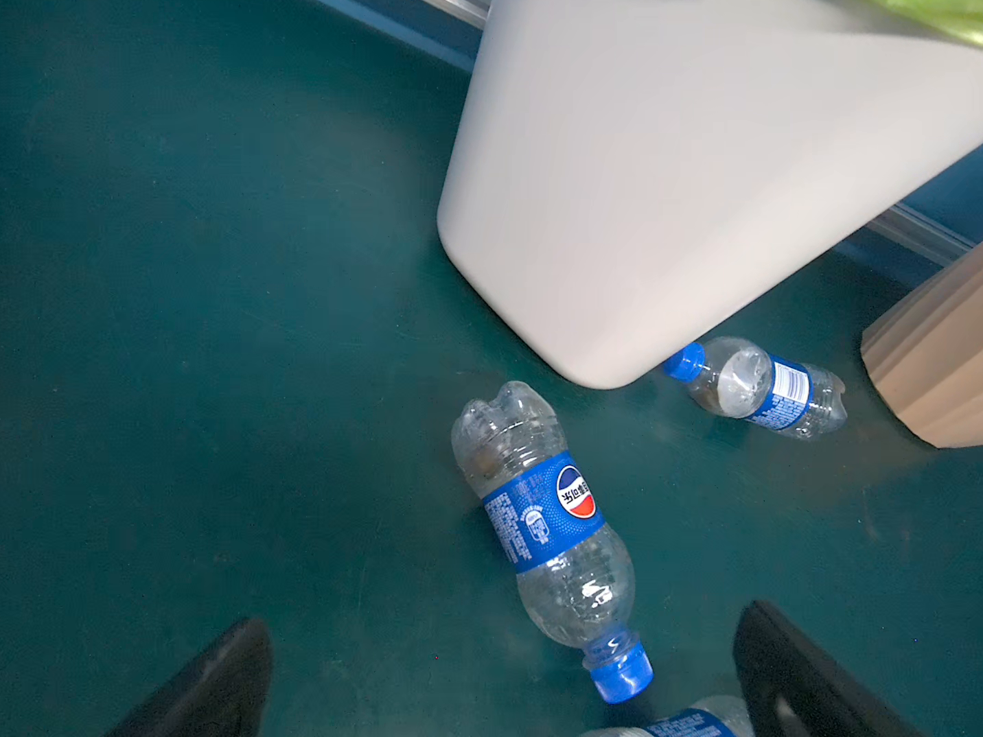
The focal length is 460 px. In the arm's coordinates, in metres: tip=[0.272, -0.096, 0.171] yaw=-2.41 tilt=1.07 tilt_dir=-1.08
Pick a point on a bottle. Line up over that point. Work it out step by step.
Bottle: at (566, 552)
Going straight down, the gripper lands at: (355, 662)
Error right in the picture ≈ 0.086 m
Error up in the picture ≈ 0.042 m
Picture right, in the arm's axes = (cos(yaw), sin(yaw)) = (cos(-2.41), sin(-2.41)) = (-0.744, -0.668)
Picture up, in the arm's axes = (-sin(yaw), cos(yaw)) = (0.668, -0.744)
Move = error right × picture right + error up × picture up = 0.086 × (-0.744, -0.668) + 0.042 × (0.668, -0.744) = (-0.036, -0.089) m
New position = tip + move = (0.272, -0.096) + (-0.036, -0.089) = (0.236, -0.185) m
Length of the move = √((-0.036)² + (-0.089)²) = 0.096 m
Lined up before the move (within 0.02 m)? 0.096 ≥ 0.02, so no
